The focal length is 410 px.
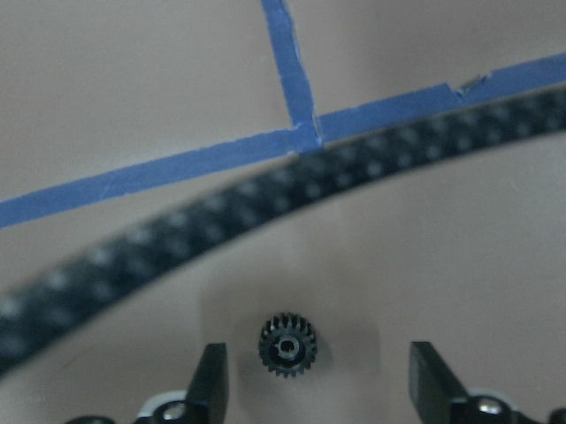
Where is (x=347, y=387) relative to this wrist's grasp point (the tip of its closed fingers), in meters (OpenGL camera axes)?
(0.012, -0.011, -0.001)

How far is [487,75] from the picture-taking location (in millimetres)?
150

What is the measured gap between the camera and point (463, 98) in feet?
0.493

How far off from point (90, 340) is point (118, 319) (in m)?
0.014

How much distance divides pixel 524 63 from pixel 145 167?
0.144 m

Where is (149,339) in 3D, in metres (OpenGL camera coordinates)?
(-0.053, -0.049, -0.159)

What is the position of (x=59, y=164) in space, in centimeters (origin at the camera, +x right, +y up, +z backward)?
(-8.3, 1.8, -15.2)

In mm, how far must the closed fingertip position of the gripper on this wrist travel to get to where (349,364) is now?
13

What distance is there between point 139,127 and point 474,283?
5.49 inches

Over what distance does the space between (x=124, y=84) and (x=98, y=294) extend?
3.13 inches

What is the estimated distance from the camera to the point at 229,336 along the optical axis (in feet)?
0.522

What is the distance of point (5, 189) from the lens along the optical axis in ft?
0.500

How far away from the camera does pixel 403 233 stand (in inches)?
6.12

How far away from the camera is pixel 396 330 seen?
0.159 metres

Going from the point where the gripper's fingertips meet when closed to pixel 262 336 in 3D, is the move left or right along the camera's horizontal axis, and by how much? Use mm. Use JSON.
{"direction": "left", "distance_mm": 21}

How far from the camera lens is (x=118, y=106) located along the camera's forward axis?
150 mm

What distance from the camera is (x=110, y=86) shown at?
0.488 feet

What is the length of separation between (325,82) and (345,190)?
0.131 feet

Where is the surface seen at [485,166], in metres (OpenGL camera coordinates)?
(0.075, 0.018, -0.153)

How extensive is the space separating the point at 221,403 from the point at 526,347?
0.390ft

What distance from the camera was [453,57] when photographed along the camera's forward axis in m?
0.149
